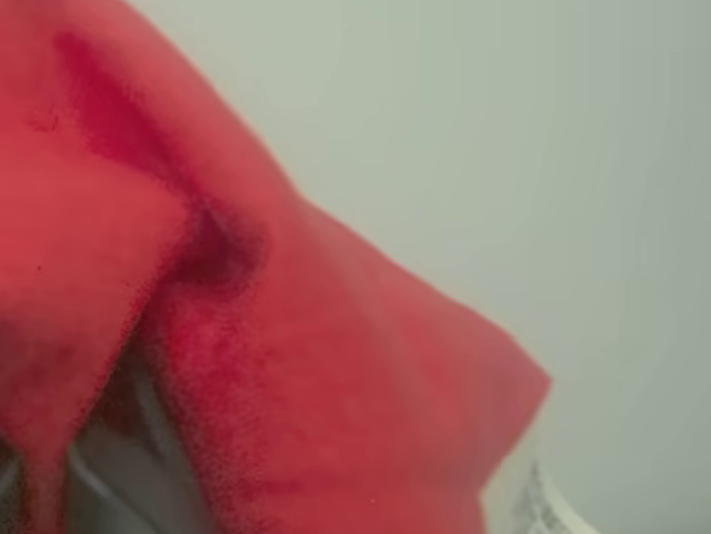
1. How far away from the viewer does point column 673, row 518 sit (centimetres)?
84.7 cm
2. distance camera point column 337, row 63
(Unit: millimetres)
663 mm
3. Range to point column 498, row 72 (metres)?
0.700 m
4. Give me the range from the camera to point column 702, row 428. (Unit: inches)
33.1 in
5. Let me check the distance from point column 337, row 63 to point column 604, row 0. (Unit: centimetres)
18.5 cm
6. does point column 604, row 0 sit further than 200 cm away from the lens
No
